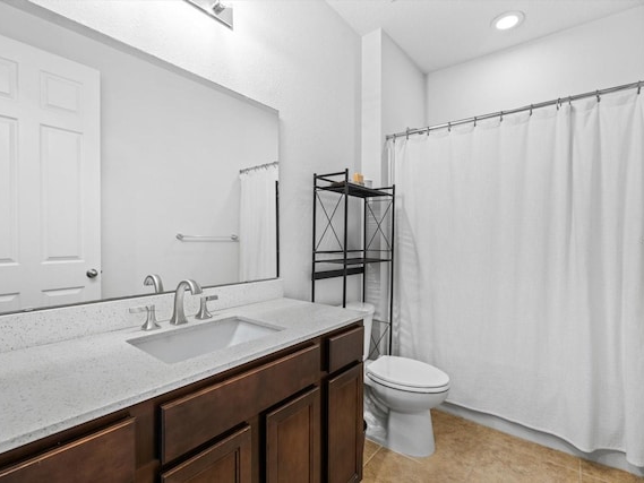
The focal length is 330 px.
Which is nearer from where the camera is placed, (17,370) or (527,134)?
(17,370)

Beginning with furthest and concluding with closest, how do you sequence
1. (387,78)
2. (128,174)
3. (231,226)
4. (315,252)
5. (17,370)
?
(387,78), (315,252), (231,226), (128,174), (17,370)

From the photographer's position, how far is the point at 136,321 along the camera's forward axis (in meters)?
1.19

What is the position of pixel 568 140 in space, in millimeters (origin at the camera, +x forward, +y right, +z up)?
(1864, 1380, 564)

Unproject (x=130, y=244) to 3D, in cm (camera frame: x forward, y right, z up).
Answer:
(120, -70, -1)

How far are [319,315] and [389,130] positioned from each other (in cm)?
165

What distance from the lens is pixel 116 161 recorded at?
117 cm

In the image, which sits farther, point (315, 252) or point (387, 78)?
point (387, 78)

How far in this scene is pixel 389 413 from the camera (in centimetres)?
196

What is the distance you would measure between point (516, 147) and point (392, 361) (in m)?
1.52

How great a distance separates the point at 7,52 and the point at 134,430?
42.5 inches

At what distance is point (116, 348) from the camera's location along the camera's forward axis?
96 centimetres

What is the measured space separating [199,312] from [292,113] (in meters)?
1.20

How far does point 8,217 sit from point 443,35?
2.76m

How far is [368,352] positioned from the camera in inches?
90.9

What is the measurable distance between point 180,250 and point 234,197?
0.36 metres

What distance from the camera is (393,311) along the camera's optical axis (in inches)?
97.9

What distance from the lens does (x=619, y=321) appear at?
1734mm

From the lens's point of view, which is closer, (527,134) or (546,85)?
(527,134)

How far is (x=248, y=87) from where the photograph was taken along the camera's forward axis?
1627 millimetres

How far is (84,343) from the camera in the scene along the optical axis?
1.00 m

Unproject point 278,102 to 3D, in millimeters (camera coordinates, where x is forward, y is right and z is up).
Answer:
(1789, -232, 752)

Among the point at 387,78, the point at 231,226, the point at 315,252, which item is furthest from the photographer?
the point at 387,78
